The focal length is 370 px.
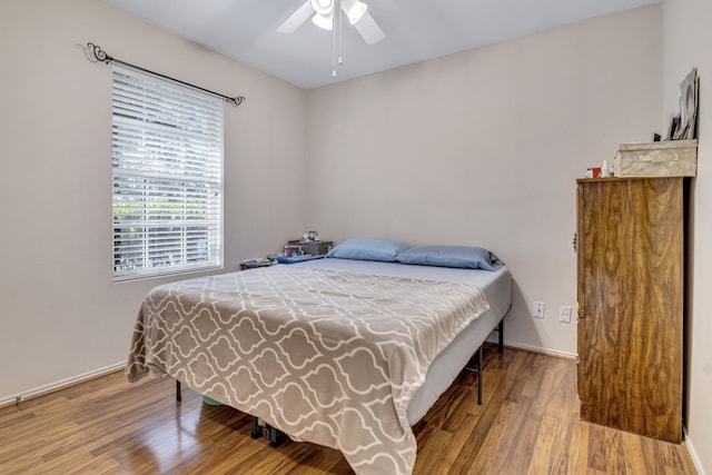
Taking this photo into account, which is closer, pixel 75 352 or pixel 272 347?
pixel 272 347

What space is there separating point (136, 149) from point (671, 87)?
11.9 ft

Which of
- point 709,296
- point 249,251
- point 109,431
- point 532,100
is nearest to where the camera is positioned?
point 709,296

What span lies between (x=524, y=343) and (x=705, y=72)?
7.02 feet

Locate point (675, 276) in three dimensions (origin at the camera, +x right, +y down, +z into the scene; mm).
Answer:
(1555, 189, 1782)

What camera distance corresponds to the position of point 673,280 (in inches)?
70.3

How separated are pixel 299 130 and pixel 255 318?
9.92ft

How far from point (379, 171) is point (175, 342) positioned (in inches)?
97.5

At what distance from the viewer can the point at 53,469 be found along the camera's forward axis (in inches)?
62.2

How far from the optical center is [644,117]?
2549 millimetres

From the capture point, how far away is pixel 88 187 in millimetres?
2463

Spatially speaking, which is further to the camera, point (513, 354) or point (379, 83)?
point (379, 83)

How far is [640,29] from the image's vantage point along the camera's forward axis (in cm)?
254

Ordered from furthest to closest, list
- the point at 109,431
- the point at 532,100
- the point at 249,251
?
1. the point at 249,251
2. the point at 532,100
3. the point at 109,431

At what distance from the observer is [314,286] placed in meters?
2.14

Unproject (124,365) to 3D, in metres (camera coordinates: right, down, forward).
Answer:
(-1.71, 0.94, 2.71)

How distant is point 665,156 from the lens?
70.4 inches

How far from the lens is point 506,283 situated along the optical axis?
9.28ft

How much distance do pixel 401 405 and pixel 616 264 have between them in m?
1.44

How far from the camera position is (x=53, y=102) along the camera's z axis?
2.30 m

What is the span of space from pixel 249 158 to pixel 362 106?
1.27m

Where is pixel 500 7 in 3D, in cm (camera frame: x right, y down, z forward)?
(100, -160, 254)

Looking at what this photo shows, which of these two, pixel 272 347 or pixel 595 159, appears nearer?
pixel 272 347
